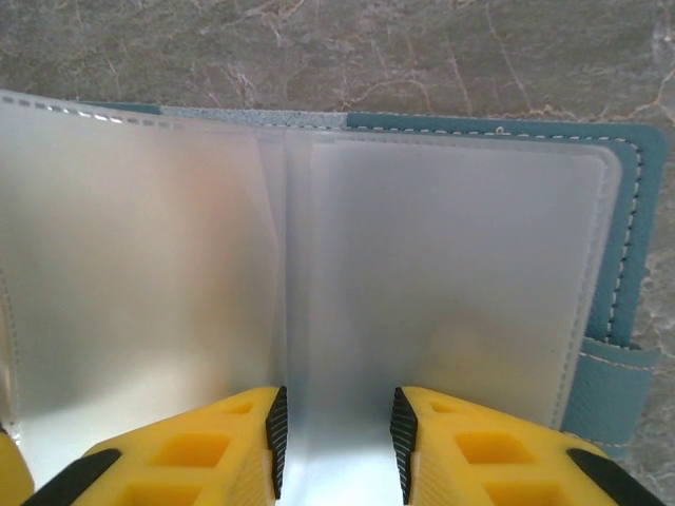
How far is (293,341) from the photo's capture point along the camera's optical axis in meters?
0.09

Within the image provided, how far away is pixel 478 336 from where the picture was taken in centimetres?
8.2

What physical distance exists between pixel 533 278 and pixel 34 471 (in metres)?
0.12

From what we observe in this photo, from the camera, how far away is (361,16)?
83mm

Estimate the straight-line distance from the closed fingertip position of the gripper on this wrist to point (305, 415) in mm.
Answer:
9

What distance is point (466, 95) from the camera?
0.08m

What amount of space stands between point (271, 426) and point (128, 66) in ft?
0.28

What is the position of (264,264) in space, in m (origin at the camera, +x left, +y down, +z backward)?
(0.016, 0.003, -0.088)

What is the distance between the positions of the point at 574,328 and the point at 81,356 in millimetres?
110

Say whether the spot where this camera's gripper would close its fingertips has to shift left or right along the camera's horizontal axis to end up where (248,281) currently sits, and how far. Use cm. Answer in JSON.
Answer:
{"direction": "left", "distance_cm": 2.1}

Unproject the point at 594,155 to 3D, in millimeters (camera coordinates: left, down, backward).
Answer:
(-46, -17, -75)

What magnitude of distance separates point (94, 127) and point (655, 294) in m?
0.12

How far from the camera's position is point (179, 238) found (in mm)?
89

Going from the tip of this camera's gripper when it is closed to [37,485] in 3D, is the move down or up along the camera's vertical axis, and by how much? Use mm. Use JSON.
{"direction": "down", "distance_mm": 22}

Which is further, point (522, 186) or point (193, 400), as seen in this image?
point (193, 400)

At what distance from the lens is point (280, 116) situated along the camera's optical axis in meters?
0.09

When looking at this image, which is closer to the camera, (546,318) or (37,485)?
(546,318)

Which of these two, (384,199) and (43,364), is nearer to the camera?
(384,199)

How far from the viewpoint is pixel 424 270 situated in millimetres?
81

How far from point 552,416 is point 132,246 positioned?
96 mm

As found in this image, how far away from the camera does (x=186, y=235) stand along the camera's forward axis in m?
0.09

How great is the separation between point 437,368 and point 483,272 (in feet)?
0.07

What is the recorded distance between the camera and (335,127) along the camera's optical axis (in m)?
0.09

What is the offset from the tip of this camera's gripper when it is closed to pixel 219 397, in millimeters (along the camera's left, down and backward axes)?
(29, -1, -2)

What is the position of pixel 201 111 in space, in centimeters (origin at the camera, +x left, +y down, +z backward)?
(3.1, -3.1, -9.2)
